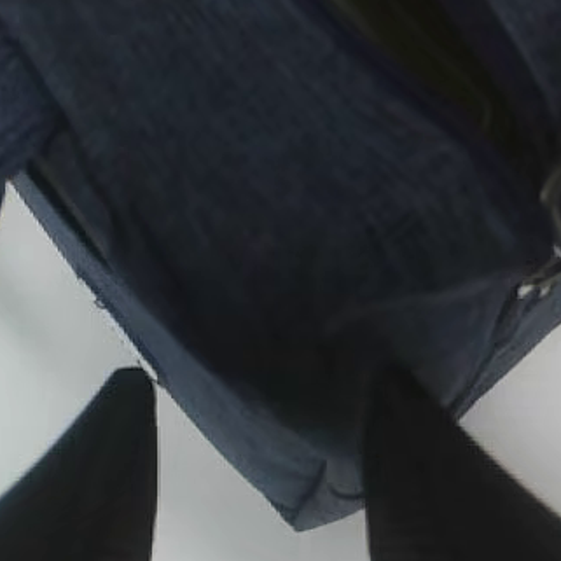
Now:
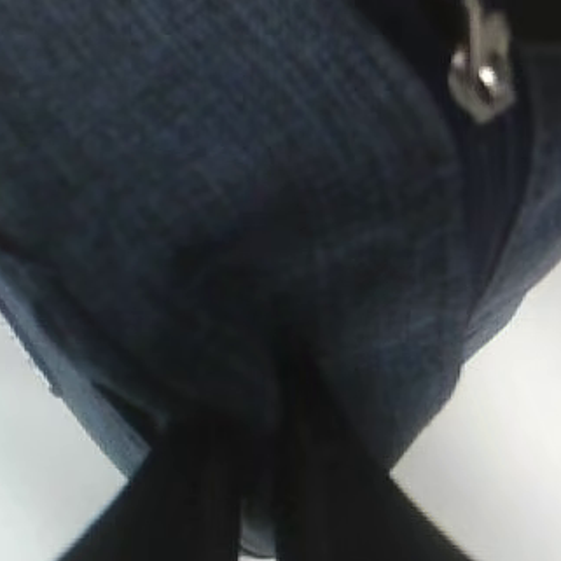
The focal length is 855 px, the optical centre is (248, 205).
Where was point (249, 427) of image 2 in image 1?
on the gripper
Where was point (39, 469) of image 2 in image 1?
[189, 512]
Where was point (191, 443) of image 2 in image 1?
on the gripper
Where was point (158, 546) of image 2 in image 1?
on the gripper
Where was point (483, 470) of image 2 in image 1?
out of view
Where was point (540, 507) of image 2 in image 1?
out of view
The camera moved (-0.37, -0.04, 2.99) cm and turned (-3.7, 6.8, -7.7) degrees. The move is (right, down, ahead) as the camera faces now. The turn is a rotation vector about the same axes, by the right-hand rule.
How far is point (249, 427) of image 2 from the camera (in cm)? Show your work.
Same point in image 1: it moves with the camera, so can't triangulate
Depth by eye: about 10.5 cm
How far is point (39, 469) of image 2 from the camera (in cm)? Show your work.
Same point in image 1: (189, 512)
Lens distortion: small
Corrected for the turn = (189, 512) rotated by (3.7, -6.8, 7.7) degrees = (51, 439)
Parallax in y = 439 - 469 = -30 px
Pixels from centre = 439 - 205 = 234 px
Depth = (focal length * move down - pixels from centre * move ahead) / parallax = (855 * (-0.04) - 234 * 2.99) / (-30) = (-34.2 - 699.66) / (-30) = -733.86 / (-30) = 24.5 cm
